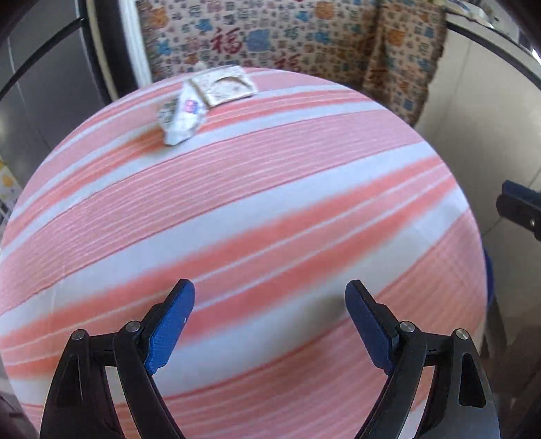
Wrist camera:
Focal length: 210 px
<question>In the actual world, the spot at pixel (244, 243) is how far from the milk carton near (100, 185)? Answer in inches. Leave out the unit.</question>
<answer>not in the image</answer>
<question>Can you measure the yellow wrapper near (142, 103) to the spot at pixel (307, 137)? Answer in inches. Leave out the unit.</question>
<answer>not in view</answer>
